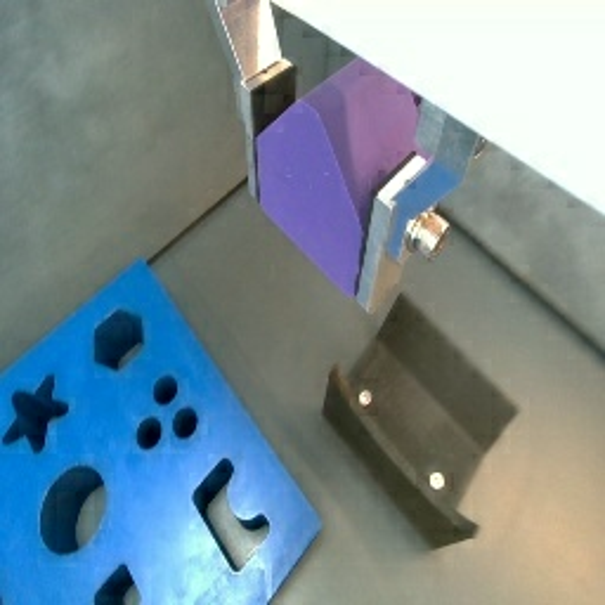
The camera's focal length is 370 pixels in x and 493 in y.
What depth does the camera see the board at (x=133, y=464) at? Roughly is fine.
262 mm
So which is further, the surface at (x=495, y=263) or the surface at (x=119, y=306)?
the surface at (x=495, y=263)
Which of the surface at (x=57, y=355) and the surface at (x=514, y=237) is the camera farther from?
the surface at (x=514, y=237)
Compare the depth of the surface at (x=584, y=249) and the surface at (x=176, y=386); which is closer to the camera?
the surface at (x=176, y=386)
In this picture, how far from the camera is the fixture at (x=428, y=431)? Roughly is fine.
319 mm
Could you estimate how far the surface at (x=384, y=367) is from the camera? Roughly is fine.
341 mm
